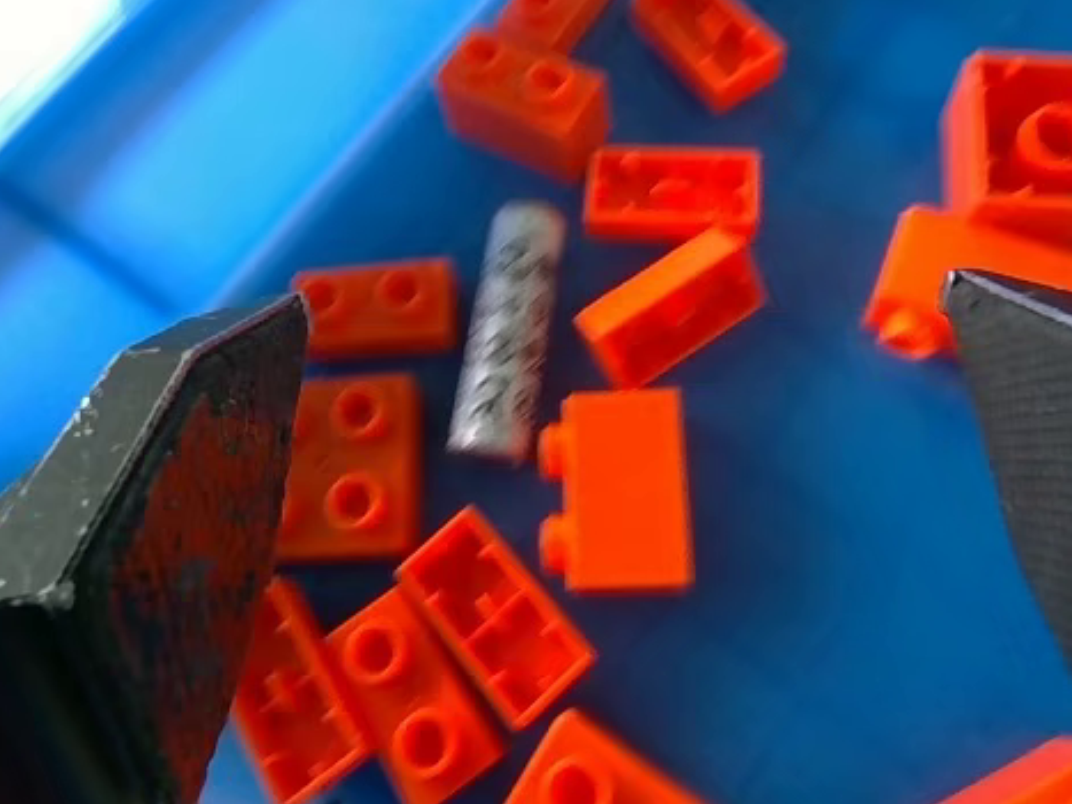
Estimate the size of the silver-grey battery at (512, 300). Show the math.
Real size ≈ 4.6 cm
Opposite edges: (486, 459), (529, 203)
Apparent size = sqrt((529 - 486)^2 + (459 - 203)^2) = 260 px
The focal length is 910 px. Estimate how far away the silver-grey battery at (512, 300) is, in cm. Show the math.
Depth = focal length * real size / apparent size = 910 * 4.6 / 260 = 16.1 cm
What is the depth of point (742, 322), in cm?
16.0
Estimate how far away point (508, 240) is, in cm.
16.2
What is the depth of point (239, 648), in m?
0.078
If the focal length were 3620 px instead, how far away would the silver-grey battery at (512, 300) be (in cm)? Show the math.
Depth = focal length * real size / apparent size = 3620 * 4.6 / 260 = 64.0 cm
